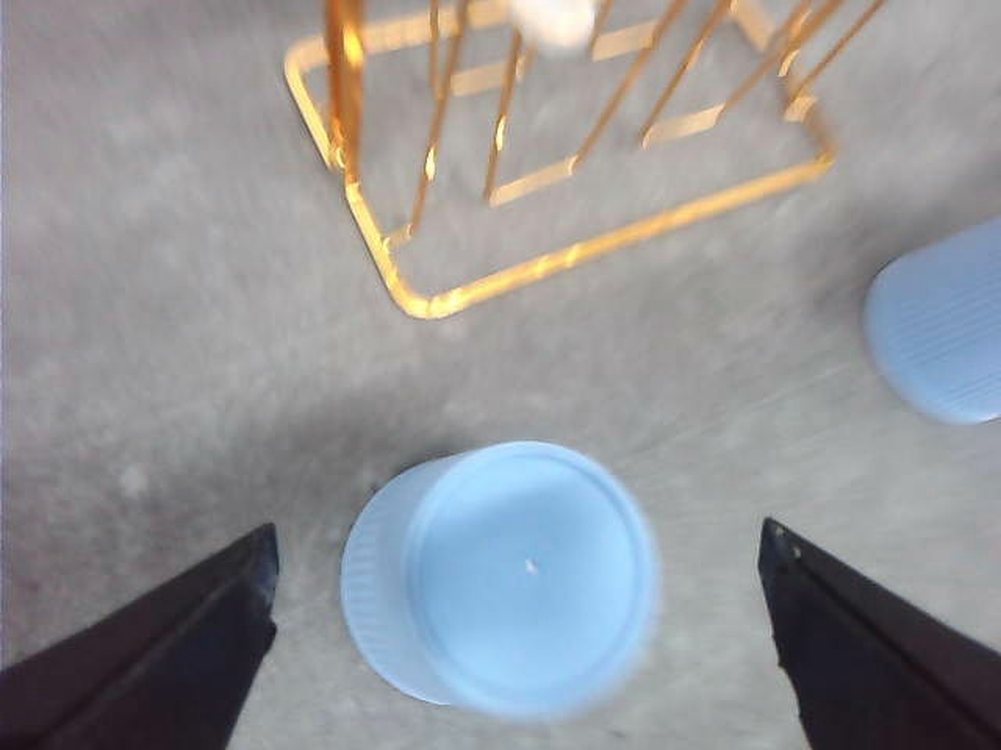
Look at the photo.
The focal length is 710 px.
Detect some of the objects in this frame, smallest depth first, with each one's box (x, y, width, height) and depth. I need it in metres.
1. light blue cup: [341, 442, 317, 278], 0.155 m
2. light blue cup: [865, 219, 136, 204], 0.300 m
3. gold wire rack: [285, 0, 600, 319], 0.308 m

